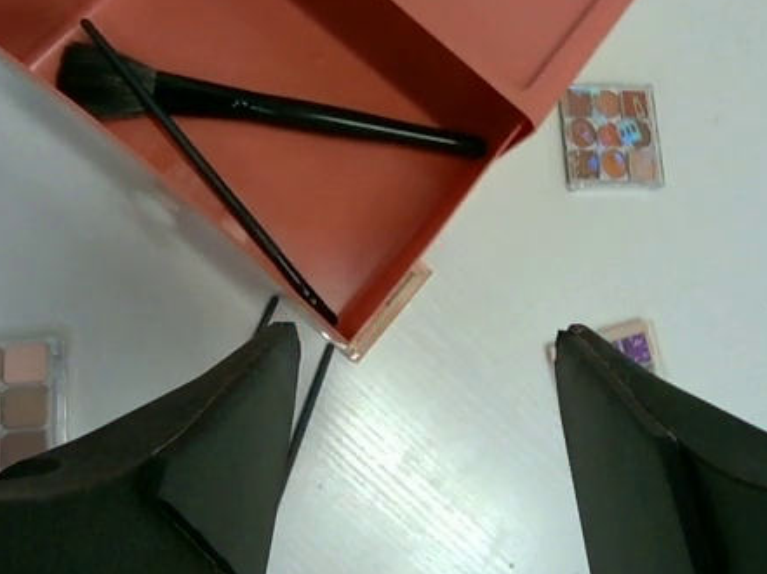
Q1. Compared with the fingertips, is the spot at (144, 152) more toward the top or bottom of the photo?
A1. Top

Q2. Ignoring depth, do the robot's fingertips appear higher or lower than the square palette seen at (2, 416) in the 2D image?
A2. Higher

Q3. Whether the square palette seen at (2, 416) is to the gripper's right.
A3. No

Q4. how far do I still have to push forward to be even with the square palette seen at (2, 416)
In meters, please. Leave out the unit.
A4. 0.071

